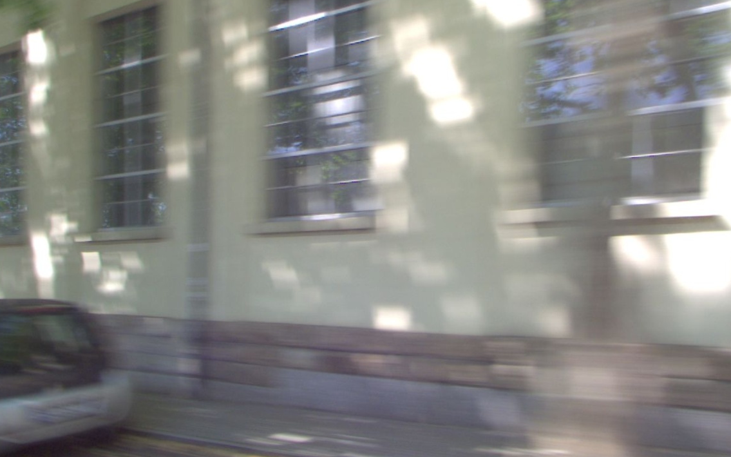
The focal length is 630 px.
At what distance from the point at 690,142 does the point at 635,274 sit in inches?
151

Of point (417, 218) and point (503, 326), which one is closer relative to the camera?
point (503, 326)

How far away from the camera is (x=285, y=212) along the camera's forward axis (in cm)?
849

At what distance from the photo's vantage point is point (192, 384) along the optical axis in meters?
8.58

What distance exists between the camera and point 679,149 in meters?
6.23

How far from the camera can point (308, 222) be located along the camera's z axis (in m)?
7.78

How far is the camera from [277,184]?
8.86 meters

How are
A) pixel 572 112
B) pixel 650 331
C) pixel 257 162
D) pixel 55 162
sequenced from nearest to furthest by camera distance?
pixel 650 331
pixel 572 112
pixel 257 162
pixel 55 162

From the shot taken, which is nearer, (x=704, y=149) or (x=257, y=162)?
(x=704, y=149)

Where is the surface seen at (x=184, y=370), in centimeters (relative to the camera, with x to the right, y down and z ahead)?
(-251, 189, 865)

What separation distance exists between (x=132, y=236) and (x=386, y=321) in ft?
14.6

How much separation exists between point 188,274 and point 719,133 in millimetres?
6615

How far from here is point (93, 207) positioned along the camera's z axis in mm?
10313

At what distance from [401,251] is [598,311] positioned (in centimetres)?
418

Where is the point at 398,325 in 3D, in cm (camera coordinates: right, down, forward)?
(37, 105, 704)

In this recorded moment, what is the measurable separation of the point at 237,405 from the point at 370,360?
1.94m

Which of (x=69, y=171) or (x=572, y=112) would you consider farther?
(x=69, y=171)

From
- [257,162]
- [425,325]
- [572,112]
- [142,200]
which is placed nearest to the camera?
[572,112]

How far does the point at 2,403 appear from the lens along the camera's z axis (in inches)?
200

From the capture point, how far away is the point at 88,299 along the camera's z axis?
1010cm

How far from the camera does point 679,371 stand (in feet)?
17.9

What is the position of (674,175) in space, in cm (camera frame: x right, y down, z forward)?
(298, -49, 615)

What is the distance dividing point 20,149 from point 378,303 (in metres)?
8.71
